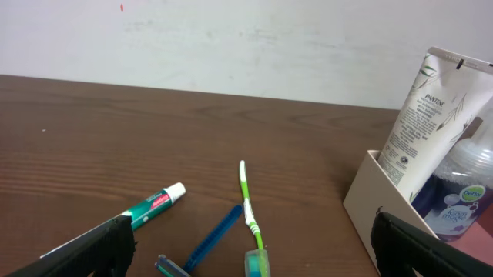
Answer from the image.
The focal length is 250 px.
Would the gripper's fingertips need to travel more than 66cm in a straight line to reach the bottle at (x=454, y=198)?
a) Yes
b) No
b) No

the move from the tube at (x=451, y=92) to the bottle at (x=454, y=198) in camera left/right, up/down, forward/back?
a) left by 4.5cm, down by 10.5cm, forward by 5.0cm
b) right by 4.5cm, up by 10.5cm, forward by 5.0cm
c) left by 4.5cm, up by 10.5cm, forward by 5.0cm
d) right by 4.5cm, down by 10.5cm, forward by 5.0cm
d) right by 4.5cm, down by 10.5cm, forward by 5.0cm

